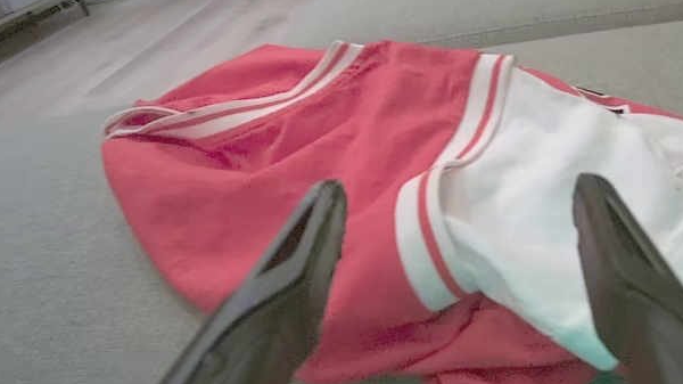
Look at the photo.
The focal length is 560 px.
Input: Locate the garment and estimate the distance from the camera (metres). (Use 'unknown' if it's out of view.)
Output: [452, 186], 0.20 m
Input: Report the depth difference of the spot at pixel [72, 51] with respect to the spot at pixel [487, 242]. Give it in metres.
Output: 2.32 m
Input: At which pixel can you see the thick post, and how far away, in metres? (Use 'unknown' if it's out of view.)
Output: unknown
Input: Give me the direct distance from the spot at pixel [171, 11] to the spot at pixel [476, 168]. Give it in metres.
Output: 2.75 m
